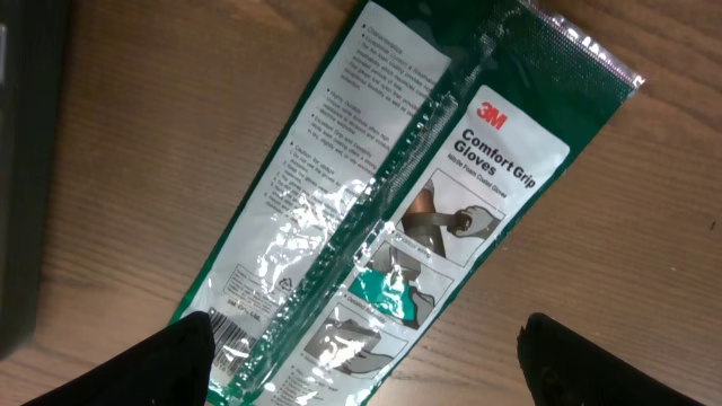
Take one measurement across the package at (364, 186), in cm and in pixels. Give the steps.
True span ≈ 13.7 cm
Opposite edges: (289, 121), (469, 276)
Apparent span = √((469 − 289)² + (276 − 121)²) = 238 px
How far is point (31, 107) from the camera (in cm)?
17.9
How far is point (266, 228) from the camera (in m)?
0.22
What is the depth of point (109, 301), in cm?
23.8
